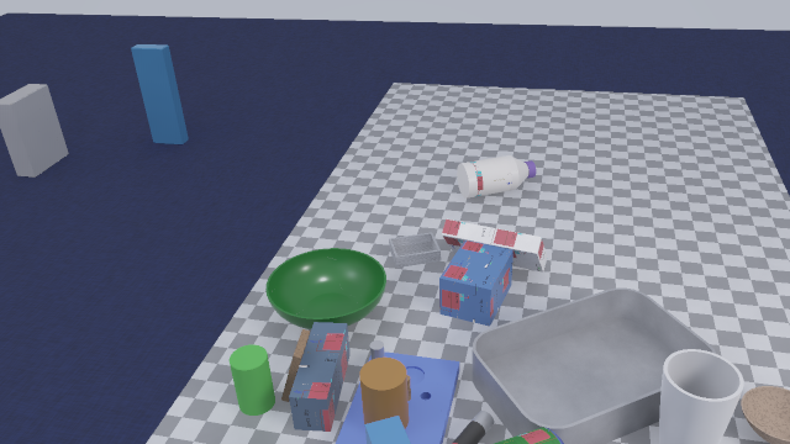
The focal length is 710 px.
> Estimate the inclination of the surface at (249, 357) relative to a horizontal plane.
approximately 0 degrees
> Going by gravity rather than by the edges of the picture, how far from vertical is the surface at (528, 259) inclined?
approximately 38 degrees
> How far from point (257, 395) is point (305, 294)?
approximately 9.0 inches
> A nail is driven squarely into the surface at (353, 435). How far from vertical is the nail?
approximately 0 degrees
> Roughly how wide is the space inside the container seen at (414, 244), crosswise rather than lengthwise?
approximately 1.9 inches
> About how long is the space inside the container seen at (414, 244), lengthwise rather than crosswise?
approximately 2.5 inches
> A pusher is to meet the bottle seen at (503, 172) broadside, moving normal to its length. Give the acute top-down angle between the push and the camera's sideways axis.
approximately 76 degrees
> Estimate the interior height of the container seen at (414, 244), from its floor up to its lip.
approximately 0.6 inches
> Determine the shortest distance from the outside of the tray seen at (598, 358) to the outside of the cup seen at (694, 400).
approximately 0.3 inches
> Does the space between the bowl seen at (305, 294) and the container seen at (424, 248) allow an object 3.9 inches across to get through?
no
